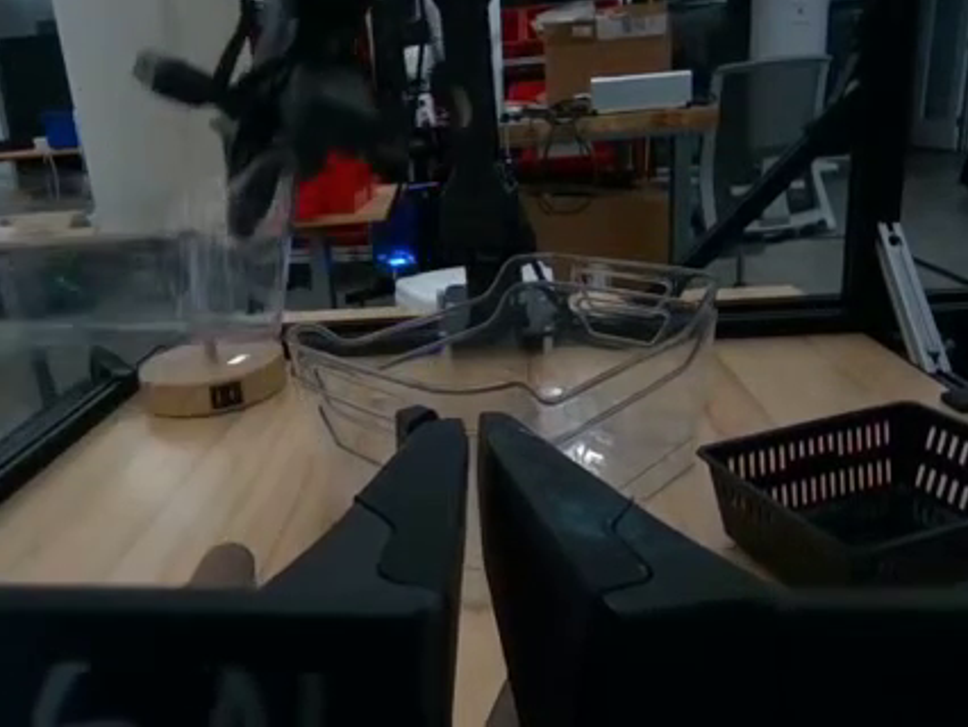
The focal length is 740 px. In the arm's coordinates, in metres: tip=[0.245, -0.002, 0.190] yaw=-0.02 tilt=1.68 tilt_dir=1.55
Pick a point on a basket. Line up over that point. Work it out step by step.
Basket: pixel (880, 496)
Where the gripper would land: below the picture
Error right in the picture ~ 0.264 m
Error up in the picture ~ 0.313 m
Picture right, in the arm's axes = (cos(yaw), sin(yaw)) = (cos(-0.02), sin(-0.02)) = (1.000, -0.020)
Picture up, in the arm's axes = (-sin(yaw), cos(yaw)) = (0.020, 1.000)
Move = error right * picture right + error up * picture up = 0.264 * (1.000, -0.020) + 0.313 * (0.020, 1.000) = (0.270, 0.308) m
Target = tip + move = (0.245, -0.002) + (0.270, 0.308) = (0.515, 0.306) m
Distance to move = sqrt(0.270**2 + 0.308**2) = 0.410 m
Already lined up (within 0.02 m)? 0.410 >= 0.02, so no
